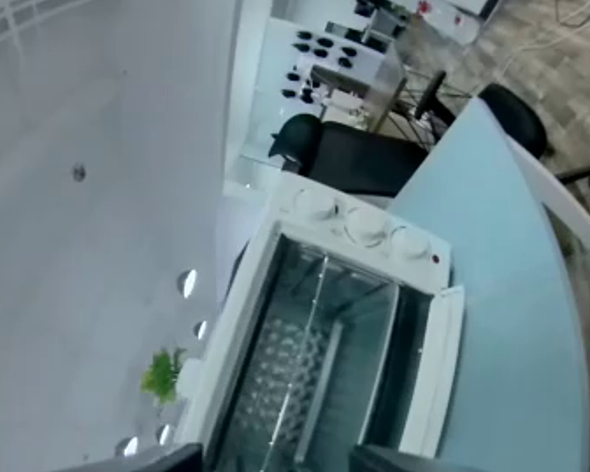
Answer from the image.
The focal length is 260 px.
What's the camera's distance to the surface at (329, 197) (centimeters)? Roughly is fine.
Somewhere near 32 centimeters.
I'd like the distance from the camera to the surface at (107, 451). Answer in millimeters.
Roughly 3008 millimeters from the viewpoint.
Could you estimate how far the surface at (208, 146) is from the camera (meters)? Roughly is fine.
Looks like 3.52 meters.
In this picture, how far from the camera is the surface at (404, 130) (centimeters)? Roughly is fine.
The depth is 156 centimeters.
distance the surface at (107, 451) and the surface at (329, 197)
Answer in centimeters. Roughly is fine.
574 centimeters
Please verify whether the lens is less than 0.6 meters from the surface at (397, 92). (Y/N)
N
